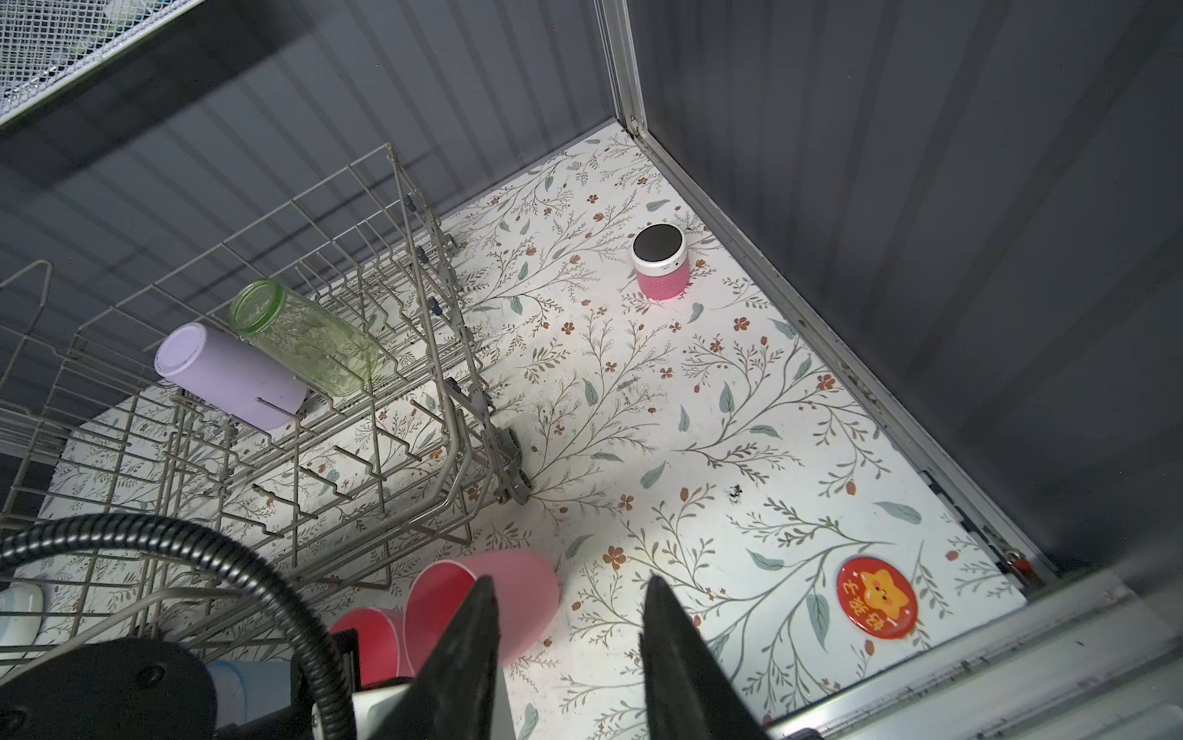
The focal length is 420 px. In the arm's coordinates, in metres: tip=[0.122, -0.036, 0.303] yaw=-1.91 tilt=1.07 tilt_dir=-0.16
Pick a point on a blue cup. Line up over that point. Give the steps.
Blue cup: pixel (246, 682)
Where the gripper would land: (681, 629)
Offset right in the picture ≈ -0.283 m
Offset up in the picture ≈ -0.027 m
Picture right, in the arm's axes = (cos(yaw), sin(yaw)) = (cos(-1.91), sin(-1.91)) = (-0.333, -0.943)
Picture up, in the arm's axes = (-sin(yaw), cos(yaw)) = (0.943, -0.333)
Move = offset right · picture right + offset up · picture up = -0.283 · (-0.333, -0.943) + (-0.027) · (0.943, -0.333) = (0.069, 0.276) m
Target = tip + move = (0.122, -0.036) + (0.069, 0.276) = (0.191, 0.240) m
Length of the move = √(0.069² + 0.276²) = 0.284 m
Lined up to begin with (within 0.02 m)? 0.284 ≥ 0.02, so no
